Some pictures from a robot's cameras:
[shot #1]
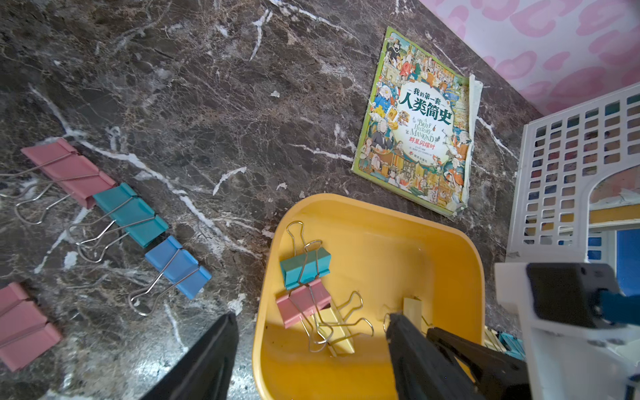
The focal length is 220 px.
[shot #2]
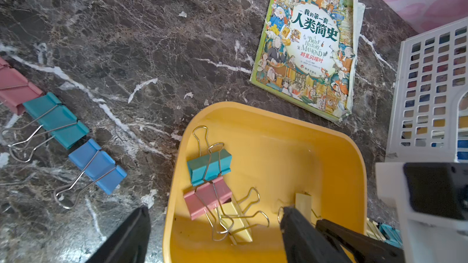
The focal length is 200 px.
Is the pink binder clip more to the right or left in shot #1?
left
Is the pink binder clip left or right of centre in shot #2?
left
